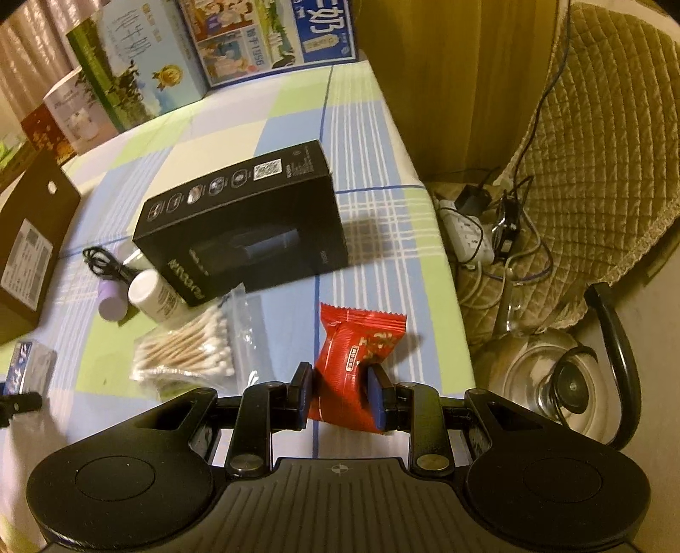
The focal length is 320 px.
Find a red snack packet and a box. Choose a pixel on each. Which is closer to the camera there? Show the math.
Red snack packet: at (360, 338), depth: about 14.1 cm
Box: at (258, 223), depth: about 17.5 cm
Depths: 14.1 < 17.5
Closer to the camera: red snack packet
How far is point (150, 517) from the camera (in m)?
0.037
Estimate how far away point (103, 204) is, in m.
0.337
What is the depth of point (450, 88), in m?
0.564
